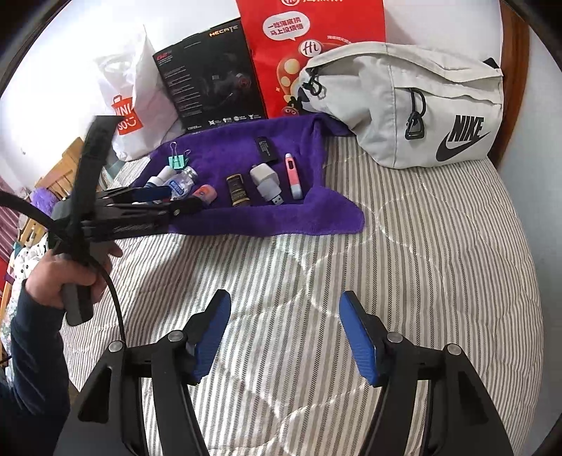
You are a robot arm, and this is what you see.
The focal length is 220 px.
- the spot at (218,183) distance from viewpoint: 31.3 centimetres
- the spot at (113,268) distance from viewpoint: 27.6 centimetres
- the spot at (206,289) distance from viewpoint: 22.7 centimetres
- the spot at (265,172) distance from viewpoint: 26.6 centimetres
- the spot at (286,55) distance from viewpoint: 25.8 centimetres
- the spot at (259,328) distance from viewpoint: 19.6 centimetres
